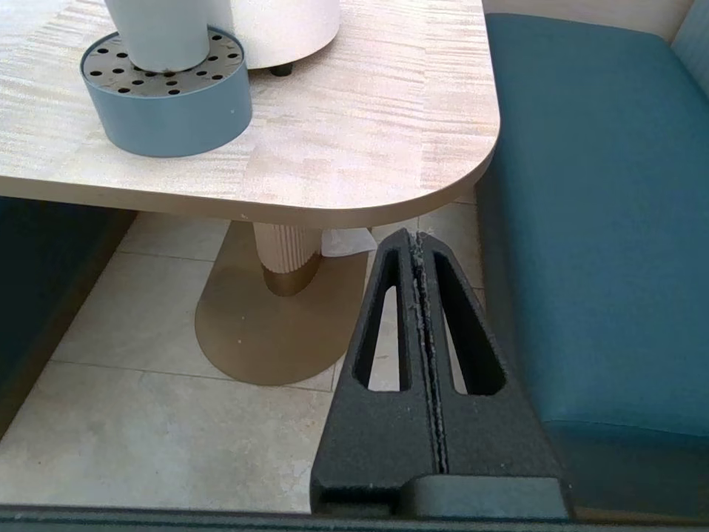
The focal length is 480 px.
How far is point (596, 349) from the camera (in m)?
0.612
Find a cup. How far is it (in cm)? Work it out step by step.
Location: (158, 33)
Edges: (120, 36), (208, 36)
Apparent span = 208 - 120 = 88 px
Physical span: about 6.0 cm
Distance from the camera = focal length * physical span / apparent span = 480 * 6.0 / 88 = 32.7 cm
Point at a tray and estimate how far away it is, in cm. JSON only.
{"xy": [166, 111], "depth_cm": 33.2}
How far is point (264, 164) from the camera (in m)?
0.361
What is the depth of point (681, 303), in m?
0.673
